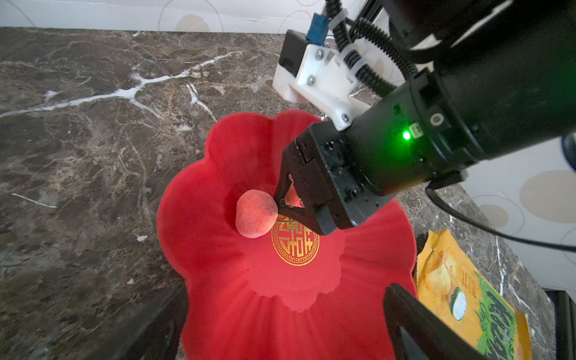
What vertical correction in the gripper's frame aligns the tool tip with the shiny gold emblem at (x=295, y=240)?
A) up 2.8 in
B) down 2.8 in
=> B) down 2.8 in
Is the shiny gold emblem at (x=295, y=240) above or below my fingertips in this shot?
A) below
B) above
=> B) above
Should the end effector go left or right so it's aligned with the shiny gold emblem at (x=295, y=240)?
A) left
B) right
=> B) right
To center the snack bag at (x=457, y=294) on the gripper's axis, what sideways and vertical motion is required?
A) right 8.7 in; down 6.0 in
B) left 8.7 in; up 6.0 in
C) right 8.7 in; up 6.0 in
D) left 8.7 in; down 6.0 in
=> A) right 8.7 in; down 6.0 in
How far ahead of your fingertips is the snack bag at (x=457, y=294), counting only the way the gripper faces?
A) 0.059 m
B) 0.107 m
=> B) 0.107 m
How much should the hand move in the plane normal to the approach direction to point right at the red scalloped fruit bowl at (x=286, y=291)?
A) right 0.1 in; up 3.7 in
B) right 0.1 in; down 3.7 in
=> B) right 0.1 in; down 3.7 in
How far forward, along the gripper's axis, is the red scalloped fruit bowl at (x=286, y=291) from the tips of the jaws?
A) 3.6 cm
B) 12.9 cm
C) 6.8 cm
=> C) 6.8 cm
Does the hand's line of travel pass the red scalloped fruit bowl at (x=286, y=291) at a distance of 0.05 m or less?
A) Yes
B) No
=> B) No
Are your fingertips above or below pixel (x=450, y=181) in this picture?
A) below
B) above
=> A) below
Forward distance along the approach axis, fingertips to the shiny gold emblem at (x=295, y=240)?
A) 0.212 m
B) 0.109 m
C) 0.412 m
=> B) 0.109 m
